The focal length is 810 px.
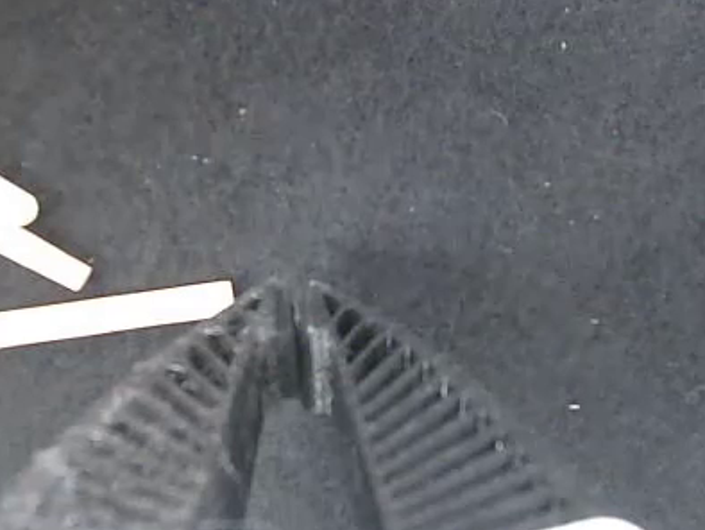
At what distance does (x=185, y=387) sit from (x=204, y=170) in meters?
0.050

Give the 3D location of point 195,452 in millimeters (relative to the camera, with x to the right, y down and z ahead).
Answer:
(-18, 21, 94)

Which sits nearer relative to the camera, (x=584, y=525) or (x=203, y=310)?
(x=584, y=525)

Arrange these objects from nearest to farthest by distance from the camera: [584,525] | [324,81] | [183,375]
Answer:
1. [584,525]
2. [183,375]
3. [324,81]

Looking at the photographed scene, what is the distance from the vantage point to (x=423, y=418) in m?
0.101

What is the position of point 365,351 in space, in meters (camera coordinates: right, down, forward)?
(0.002, 0.012, 0.114)

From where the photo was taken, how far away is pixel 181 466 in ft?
0.303

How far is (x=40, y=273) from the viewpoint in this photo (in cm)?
14.2

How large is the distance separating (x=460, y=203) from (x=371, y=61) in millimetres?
30

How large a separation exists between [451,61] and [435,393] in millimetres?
66

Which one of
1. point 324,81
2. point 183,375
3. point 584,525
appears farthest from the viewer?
point 324,81

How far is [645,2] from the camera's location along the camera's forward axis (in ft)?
0.476

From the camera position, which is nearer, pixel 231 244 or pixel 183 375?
pixel 183 375

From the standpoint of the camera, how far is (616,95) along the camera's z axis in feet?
0.479

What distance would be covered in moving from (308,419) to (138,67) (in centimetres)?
6.9

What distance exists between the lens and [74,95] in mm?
141

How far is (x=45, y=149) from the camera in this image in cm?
14.1

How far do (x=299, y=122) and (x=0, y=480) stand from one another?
0.263 feet

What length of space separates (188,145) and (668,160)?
0.087 meters

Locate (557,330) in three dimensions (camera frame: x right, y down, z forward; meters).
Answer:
(0.037, 0.012, 0.148)

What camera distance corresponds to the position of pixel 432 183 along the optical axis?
14.5 centimetres

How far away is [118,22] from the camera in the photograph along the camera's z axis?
0.461ft
